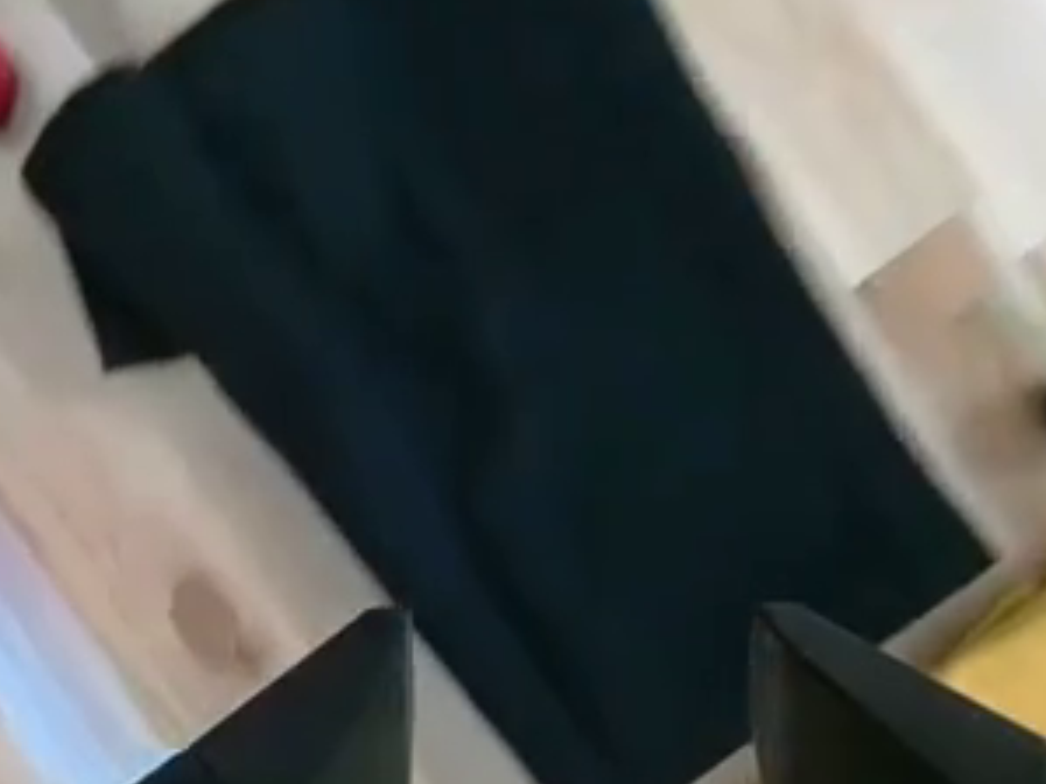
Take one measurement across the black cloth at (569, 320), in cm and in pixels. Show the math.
Actual size: about 13.9 cm
Edge pixels: (309, 489), (755, 200)
Apparent size = sqrt((755 - 309)^2 + (489 - 200)^2) = 531 px
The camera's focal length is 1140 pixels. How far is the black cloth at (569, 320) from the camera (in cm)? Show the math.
Depth = focal length * actual size / apparent size = 1140 * 13.9 / 531 = 29.8 cm
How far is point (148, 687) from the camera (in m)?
0.31
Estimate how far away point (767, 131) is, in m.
0.31
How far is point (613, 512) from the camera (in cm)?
29.8
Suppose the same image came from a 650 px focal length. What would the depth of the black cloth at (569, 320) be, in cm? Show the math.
Depth = focal length * actual size / apparent size = 650 * 13.9 / 531 = 17.0 cm
